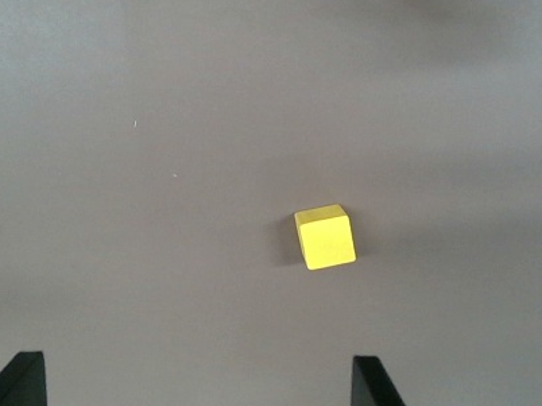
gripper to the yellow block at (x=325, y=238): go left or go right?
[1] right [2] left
1

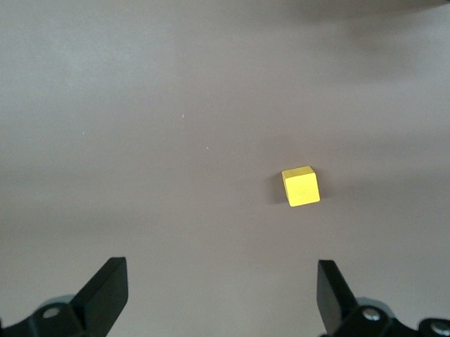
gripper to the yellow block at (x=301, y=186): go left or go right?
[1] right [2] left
1

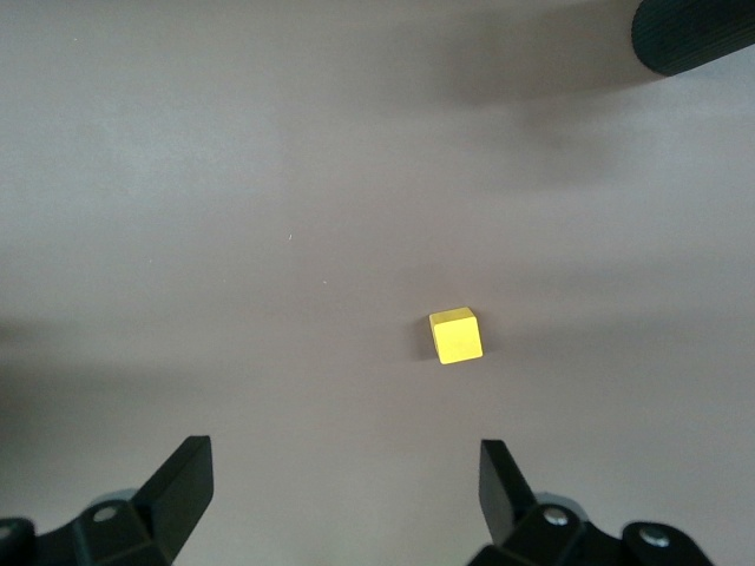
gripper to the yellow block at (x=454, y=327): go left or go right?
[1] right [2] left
1

